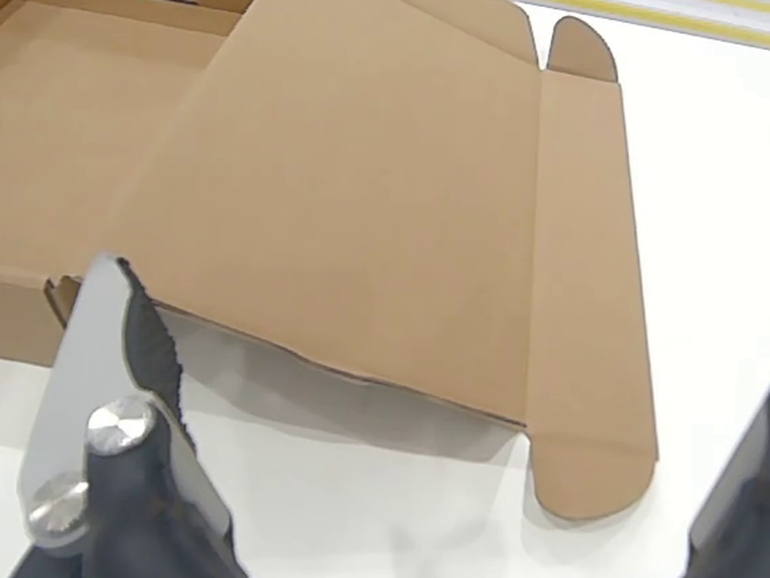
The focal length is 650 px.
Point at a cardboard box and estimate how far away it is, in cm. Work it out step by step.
Pixel: (372, 189)
Edge pixels: (205, 71), (641, 307)
Size in pixels = √((641 - 205)² + (307 - 71)²) = 496 px
Real size ≈ 27.1 cm
Depth = focal length · real size / size in pixels = 650 · 27.1 / 496 = 35.5 cm
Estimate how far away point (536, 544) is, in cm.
26.9
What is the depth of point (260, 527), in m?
0.257
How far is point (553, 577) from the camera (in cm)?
26.2
